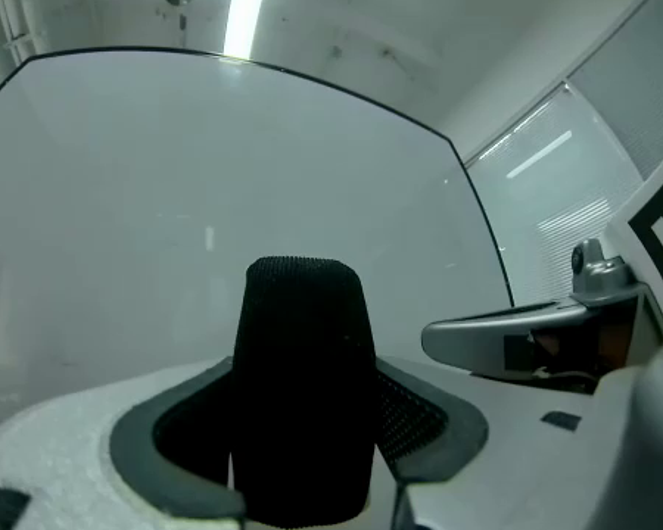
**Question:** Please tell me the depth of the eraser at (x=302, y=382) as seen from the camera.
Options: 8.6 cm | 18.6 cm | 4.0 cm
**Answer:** 8.6 cm

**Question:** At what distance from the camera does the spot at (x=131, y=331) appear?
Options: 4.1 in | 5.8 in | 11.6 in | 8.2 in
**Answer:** 5.8 in

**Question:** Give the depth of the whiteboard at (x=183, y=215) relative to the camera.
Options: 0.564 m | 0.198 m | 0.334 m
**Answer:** 0.198 m

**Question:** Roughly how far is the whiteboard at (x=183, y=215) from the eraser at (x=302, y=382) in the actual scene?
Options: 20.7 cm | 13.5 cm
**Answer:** 20.7 cm

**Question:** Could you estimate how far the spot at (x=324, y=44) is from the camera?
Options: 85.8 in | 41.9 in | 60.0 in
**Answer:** 60.0 in

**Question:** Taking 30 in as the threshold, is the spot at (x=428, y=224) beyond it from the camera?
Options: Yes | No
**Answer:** No

